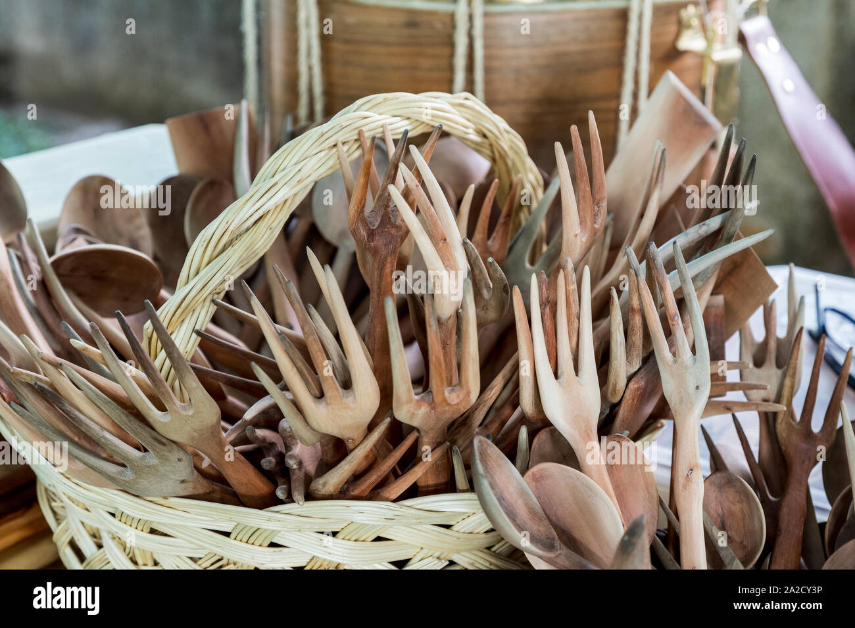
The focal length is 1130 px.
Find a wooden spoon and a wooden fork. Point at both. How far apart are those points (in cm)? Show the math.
Wooden spoon: pixel (516, 508), depth ≈ 60.6 cm
Wooden fork: pixel (681, 399), depth ≈ 63.1 cm
Offset in the image plane ≈ 10.9 cm
Depth offset = 63.1 - 60.6 = 2.5 cm
Straight-line distance = √(offset in the image plane² + depth offset²) = √(10.9² + 2.5²) = 11.2 cm
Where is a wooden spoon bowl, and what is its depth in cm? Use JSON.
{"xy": [108, 277], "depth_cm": 77.1}
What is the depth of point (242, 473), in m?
0.638
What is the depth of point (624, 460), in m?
0.634
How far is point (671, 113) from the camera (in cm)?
78.8
